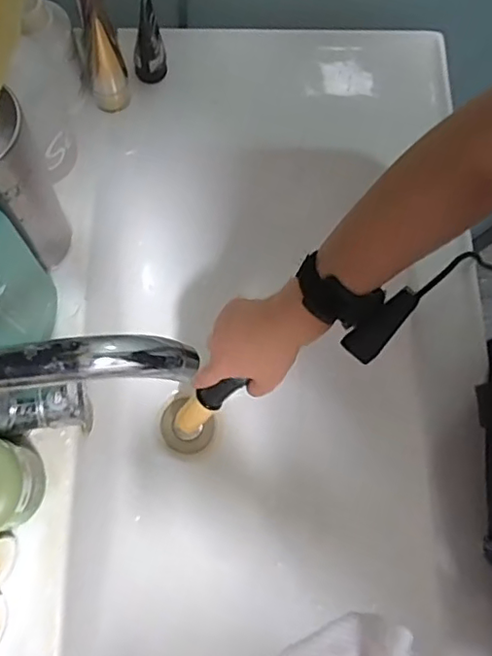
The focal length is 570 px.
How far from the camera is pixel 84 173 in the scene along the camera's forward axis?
53.6cm

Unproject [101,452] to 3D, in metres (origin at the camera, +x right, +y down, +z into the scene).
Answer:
(-0.161, 0.135, 0.626)

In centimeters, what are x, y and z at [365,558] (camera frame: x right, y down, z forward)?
(10.9, 21.6, 57.7)

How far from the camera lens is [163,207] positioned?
0.587 m

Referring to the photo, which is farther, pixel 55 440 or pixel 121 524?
pixel 121 524

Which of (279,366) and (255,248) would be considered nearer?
(279,366)

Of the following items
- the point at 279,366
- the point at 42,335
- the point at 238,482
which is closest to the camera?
the point at 42,335

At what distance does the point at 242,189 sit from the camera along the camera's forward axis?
595 mm

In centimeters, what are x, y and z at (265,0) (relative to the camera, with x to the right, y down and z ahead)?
(2.2, -38.6, 64.9)

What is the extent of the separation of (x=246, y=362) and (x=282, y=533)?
203 millimetres

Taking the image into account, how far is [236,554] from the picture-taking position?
616 mm

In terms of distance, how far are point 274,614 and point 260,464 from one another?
0.141 meters

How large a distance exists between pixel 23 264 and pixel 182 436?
1.057 feet

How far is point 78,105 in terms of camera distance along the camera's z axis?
0.521m

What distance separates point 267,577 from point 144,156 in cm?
44.2

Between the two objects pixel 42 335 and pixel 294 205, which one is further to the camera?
pixel 294 205

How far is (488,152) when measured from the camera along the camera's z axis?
0.346 metres

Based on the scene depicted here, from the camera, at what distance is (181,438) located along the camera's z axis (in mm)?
650

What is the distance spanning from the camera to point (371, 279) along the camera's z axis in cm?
44.6

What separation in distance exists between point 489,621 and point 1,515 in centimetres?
37.8

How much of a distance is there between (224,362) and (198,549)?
21.2cm

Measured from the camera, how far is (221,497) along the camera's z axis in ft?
2.092

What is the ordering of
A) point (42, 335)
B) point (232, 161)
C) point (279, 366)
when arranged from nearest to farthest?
1. point (42, 335)
2. point (279, 366)
3. point (232, 161)
